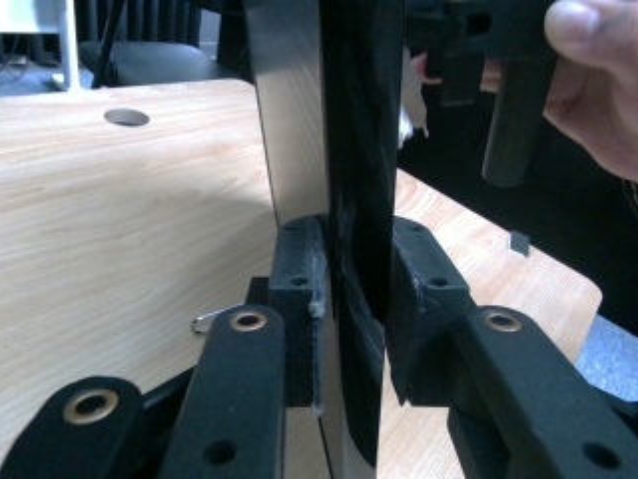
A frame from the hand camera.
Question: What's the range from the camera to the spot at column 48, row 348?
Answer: 24.8 centimetres.

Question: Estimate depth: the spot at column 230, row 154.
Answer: 49.2 centimetres.

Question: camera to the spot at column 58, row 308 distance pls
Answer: 27.2 centimetres.

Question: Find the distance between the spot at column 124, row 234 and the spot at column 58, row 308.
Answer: 8.6 centimetres.

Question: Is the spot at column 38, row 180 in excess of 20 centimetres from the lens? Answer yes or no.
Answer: Yes.

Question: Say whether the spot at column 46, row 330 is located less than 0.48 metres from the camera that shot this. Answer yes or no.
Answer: Yes.

